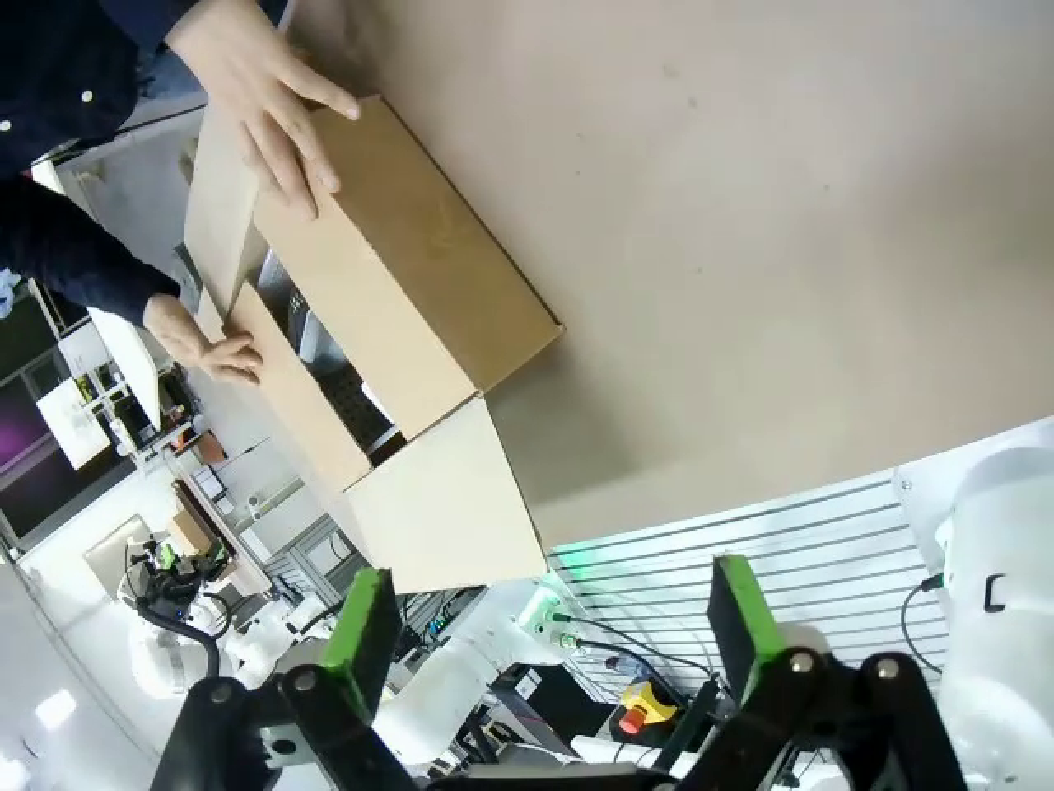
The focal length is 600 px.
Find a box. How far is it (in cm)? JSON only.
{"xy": [404, 276], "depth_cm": 39.1}
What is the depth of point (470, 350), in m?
0.40
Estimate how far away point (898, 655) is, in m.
0.09
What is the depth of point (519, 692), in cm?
202.7
